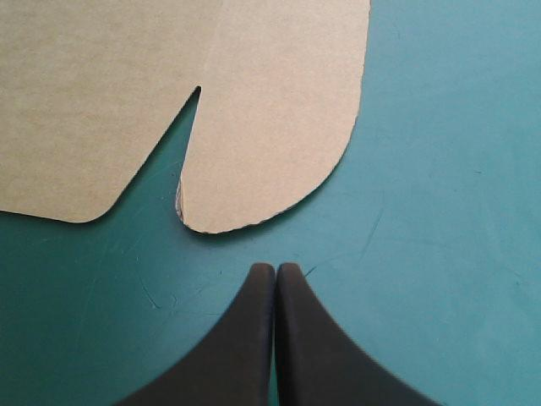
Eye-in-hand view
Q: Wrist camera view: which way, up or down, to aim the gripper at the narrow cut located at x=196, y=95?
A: up
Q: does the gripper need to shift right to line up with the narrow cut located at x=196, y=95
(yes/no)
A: no
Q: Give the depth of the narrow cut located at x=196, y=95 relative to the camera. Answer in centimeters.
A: 25.9 cm
